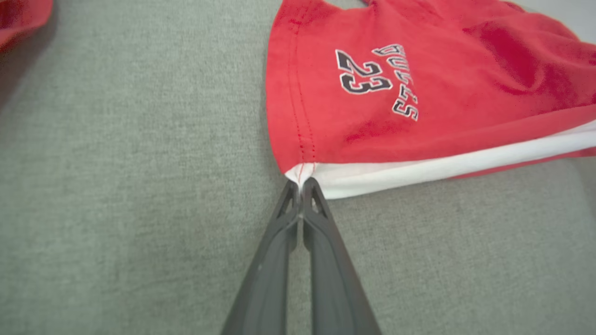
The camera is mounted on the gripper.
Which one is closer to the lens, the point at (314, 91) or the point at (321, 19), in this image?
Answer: point at (314, 91)
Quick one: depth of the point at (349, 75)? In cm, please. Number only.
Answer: 13.6
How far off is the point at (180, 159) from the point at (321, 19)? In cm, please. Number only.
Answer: 13.2
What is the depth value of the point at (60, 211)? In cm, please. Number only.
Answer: 8.5
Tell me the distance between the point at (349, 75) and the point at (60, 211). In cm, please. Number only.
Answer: 15.2
